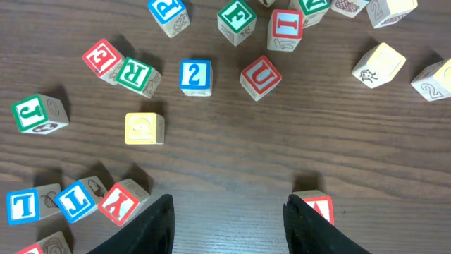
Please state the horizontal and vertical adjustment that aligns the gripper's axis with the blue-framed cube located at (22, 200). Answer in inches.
Left by 7.6 inches; down by 3.3 inches.
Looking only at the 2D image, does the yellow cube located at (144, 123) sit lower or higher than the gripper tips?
Higher.
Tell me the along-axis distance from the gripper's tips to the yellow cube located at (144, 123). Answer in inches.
5.1 inches.
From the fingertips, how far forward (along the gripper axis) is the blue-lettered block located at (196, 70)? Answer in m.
0.156 metres.
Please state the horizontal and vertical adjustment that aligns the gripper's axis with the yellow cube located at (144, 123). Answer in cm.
Left by 7.9 centimetres; down by 2.2 centimetres.
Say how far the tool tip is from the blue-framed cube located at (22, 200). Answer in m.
0.229 metres.
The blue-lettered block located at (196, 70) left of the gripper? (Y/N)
Y.
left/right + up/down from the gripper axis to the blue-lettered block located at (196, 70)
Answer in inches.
Left by 1.2 inches; up by 0.9 inches.
